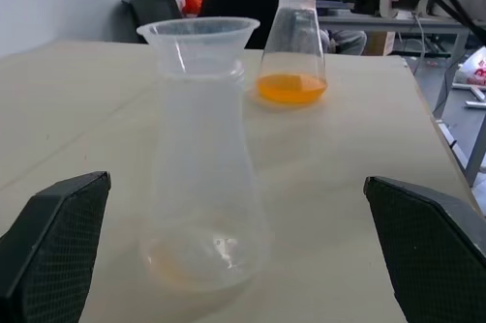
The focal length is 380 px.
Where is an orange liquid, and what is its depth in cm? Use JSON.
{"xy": [276, 88], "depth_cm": 45.2}
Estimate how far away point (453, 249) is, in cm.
6.6
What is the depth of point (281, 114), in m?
0.457
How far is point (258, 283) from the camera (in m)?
0.219
